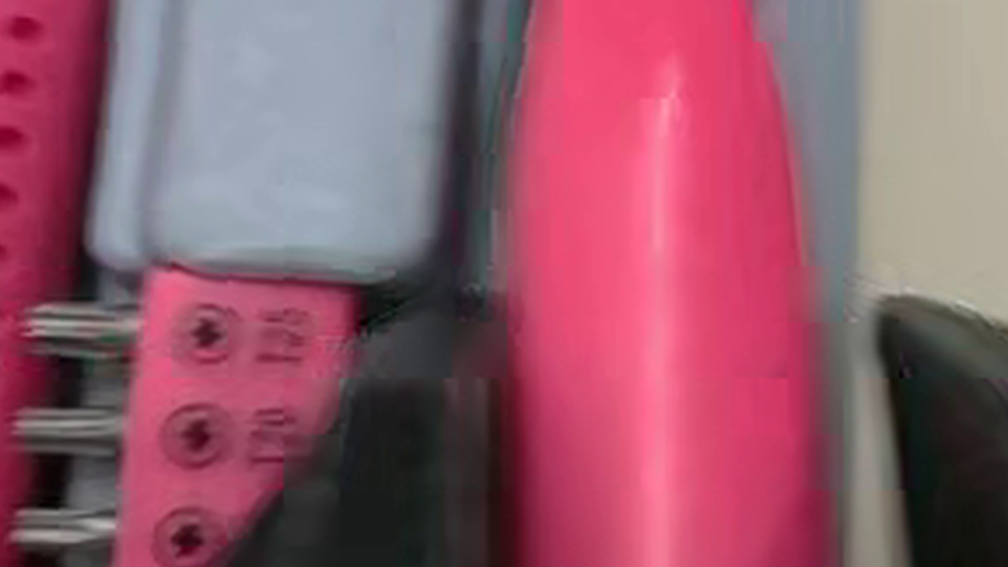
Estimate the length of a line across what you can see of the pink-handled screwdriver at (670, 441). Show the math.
Physical size ~ 2.0 cm
Edges: (512, 441), (824, 441)
Size in the image = 824 - 512 = 312 px
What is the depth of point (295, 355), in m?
0.100
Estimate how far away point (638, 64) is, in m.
0.094
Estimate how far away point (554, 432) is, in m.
0.086
